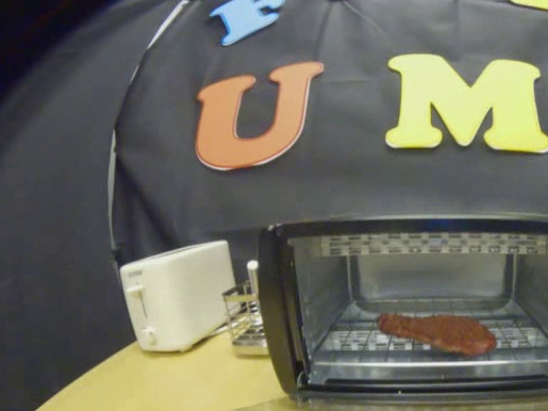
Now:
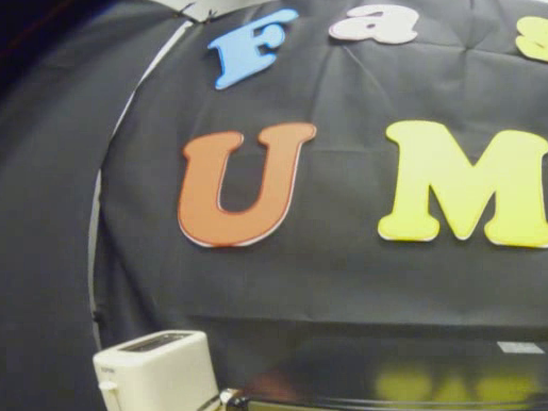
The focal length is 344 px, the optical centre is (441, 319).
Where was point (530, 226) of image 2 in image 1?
[526, 134]
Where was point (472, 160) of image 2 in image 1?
[469, 82]
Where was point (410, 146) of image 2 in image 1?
[411, 73]
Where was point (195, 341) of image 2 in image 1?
[217, 246]
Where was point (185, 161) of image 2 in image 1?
[200, 104]
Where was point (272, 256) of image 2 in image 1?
[287, 171]
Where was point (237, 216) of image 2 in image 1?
[253, 141]
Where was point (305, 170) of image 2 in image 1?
[316, 98]
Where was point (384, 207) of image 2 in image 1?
[390, 121]
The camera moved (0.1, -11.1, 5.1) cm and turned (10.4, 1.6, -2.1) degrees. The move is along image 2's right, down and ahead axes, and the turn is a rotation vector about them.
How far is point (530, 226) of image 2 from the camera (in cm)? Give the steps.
In image 1: (526, 134)
Lens distortion: too large to triangulate
Depth ≈ 62.1 cm
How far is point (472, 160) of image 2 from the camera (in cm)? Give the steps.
In image 1: (469, 82)
Lens distortion: too large to triangulate
Depth ≈ 60.6 cm
